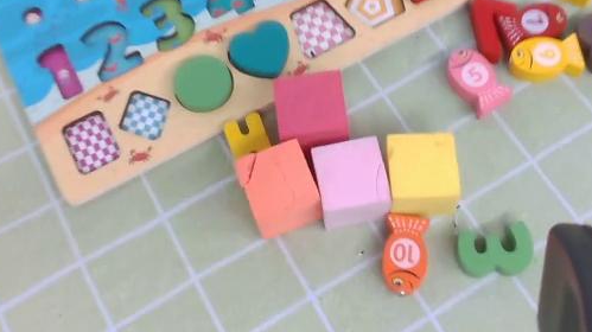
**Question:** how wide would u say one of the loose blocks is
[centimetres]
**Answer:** 4 cm.

